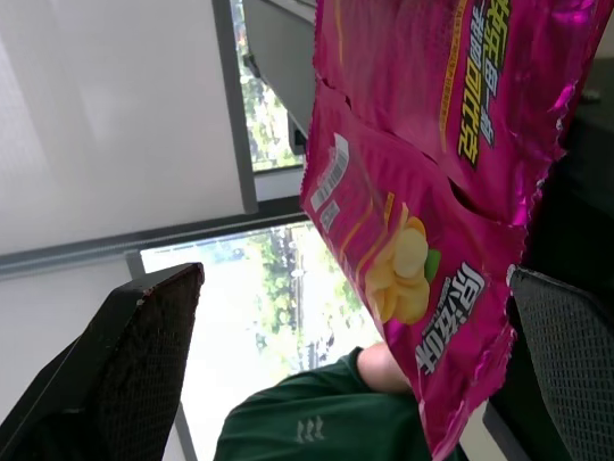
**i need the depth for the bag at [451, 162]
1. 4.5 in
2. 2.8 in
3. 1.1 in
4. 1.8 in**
1.

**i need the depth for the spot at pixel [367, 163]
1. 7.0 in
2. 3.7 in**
1.

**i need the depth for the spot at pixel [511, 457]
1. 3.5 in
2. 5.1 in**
2.

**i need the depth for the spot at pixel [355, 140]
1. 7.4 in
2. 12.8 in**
1.

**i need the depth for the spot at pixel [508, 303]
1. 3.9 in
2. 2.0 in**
1.

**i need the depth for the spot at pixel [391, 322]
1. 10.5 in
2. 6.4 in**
2.

